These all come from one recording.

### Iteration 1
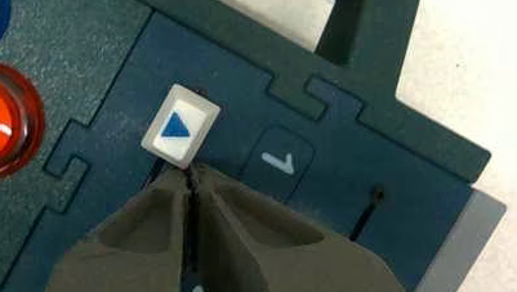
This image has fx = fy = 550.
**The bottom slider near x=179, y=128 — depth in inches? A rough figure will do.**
6 inches


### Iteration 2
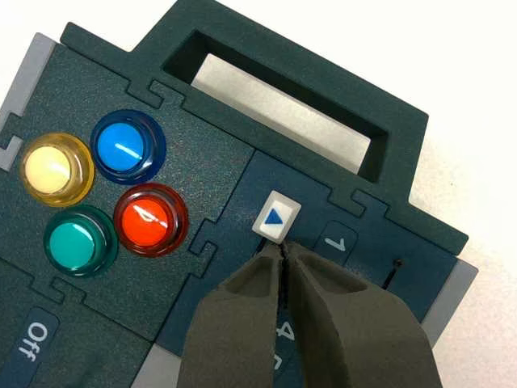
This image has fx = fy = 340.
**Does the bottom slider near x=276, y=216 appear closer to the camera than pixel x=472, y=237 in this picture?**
Yes

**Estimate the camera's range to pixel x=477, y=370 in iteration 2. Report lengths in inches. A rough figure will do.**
9 inches

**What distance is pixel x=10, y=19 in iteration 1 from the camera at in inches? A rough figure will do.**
5 inches

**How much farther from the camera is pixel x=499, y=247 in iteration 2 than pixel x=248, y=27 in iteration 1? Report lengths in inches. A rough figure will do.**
3 inches

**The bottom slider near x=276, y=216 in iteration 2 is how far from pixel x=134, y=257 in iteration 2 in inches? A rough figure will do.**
3 inches

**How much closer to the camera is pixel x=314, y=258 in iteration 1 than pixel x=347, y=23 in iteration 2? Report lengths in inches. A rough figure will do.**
5 inches

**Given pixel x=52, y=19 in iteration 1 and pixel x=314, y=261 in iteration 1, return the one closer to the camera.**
Pixel x=314, y=261 in iteration 1

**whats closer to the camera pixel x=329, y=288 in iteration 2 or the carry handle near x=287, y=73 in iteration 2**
Pixel x=329, y=288 in iteration 2

